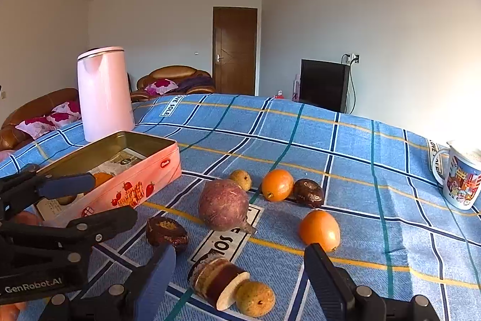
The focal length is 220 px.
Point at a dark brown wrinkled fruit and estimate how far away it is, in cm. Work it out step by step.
Location: (308, 192)
Edges: (293, 187), (324, 198)
Size in the image = √((324 - 293)² + (198 - 187)²) = 33 px
Physical size ≈ 3.6 cm
Distance = focal length · physical size / size in the image = 220 · 3.6 / 33 = 24.0 cm
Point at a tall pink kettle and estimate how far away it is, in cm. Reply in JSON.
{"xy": [102, 75], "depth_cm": 35.7}
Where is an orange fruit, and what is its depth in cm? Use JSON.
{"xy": [318, 228], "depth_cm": 17.7}
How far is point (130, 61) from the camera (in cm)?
337.0
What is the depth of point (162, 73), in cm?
333.9
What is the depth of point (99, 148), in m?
0.302
